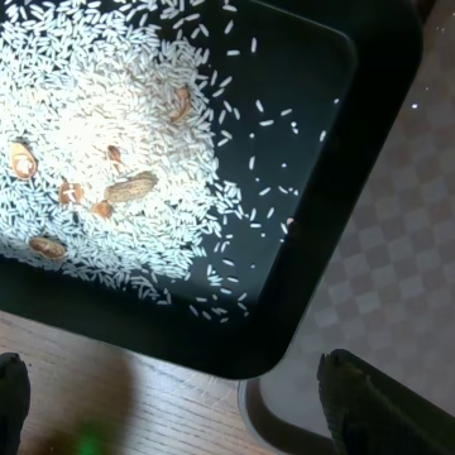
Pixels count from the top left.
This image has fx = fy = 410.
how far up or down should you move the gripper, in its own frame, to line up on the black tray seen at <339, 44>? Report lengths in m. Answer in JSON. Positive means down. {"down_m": -0.065}
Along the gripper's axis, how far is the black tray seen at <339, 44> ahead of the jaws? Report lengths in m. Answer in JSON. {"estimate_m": 0.146}
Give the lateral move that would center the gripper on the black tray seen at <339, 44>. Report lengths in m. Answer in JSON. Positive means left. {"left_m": -0.083}
